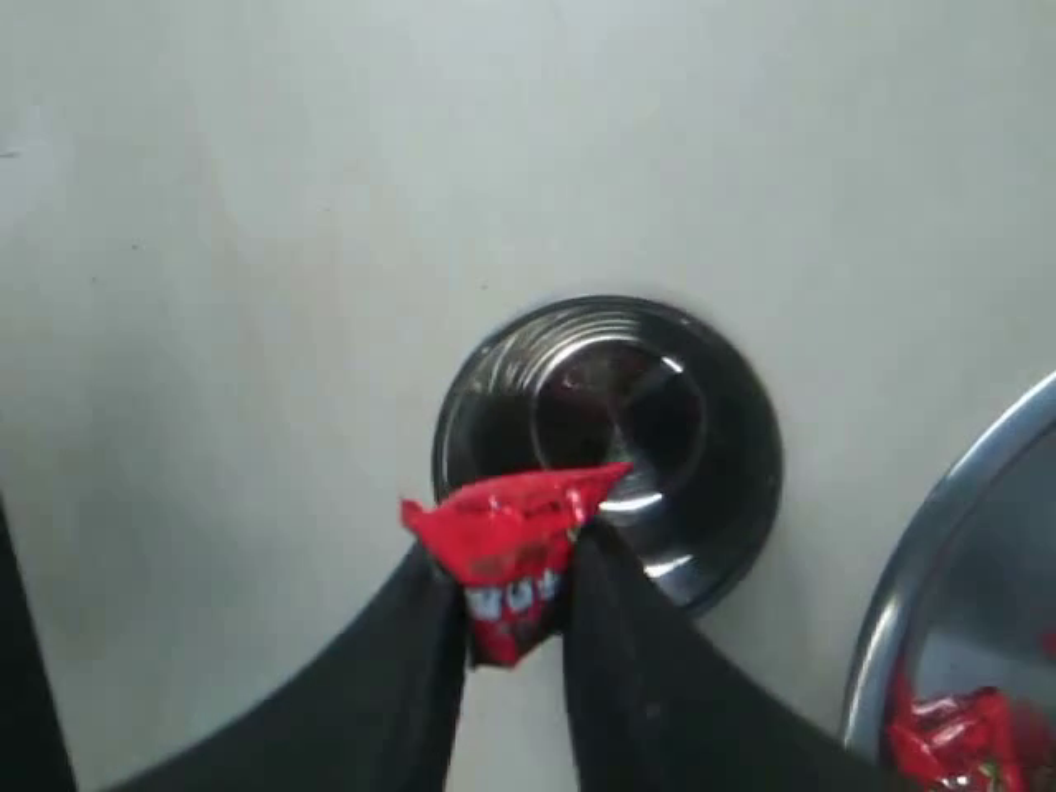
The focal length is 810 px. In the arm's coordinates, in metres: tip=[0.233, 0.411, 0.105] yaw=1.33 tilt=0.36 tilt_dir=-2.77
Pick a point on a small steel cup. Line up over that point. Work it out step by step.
Small steel cup: pixel (660, 414)
Spot straight below the gripper: (522, 578)
Gap right in the image ≈ 0.017 m
Gap up in the image ≈ 0.011 m
Image right, in the arm's axes = (cos(yaw), sin(yaw)) = (cos(1.33), sin(1.33)) = (0.238, 0.971)
Image up, in the arm's axes = (-sin(yaw), cos(yaw)) = (-0.971, 0.238)
Move = gap right × image right + gap up × image up = 0.017 × (0.238, 0.971) + 0.011 × (-0.971, 0.238) = (-0.007, 0.019) m
New position = tip + move = (0.233, 0.411) + (-0.007, 0.019) = (0.226, 0.430) m
Length of the move = √((-0.007)² + 0.019²) = 0.02025 m
Lined up to begin with (within 0.02 m)? 0.02025 ≥ 0.02, so no
